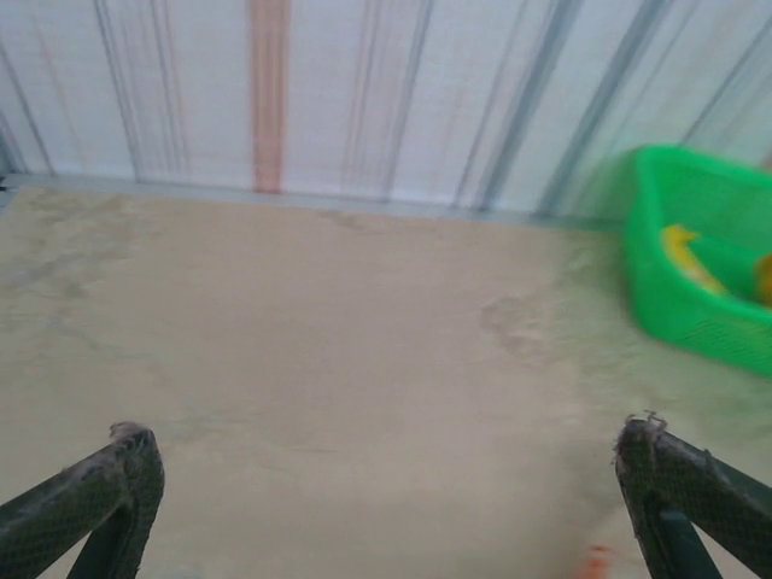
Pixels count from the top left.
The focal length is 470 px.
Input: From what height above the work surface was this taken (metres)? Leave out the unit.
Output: 0.333
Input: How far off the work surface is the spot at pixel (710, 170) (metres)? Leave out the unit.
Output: 0.092
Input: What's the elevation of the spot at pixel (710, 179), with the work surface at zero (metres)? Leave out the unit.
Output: 0.083
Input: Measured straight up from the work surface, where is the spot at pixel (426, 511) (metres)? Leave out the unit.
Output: 0.000
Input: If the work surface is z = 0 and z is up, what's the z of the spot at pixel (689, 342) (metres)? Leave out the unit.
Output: 0.022
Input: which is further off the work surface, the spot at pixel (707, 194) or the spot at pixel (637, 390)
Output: spot at pixel (707, 194)
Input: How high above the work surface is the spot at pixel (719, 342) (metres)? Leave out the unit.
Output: 0.036
